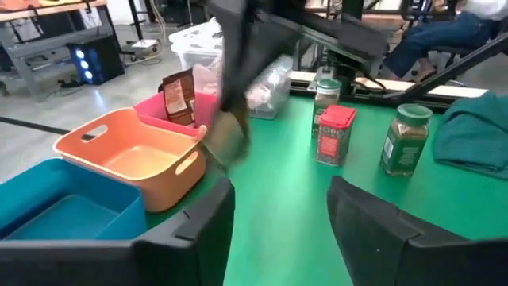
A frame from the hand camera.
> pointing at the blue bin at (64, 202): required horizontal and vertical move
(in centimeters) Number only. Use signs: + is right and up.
-31.5, -16.8
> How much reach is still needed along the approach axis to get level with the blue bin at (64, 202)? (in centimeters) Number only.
25.1
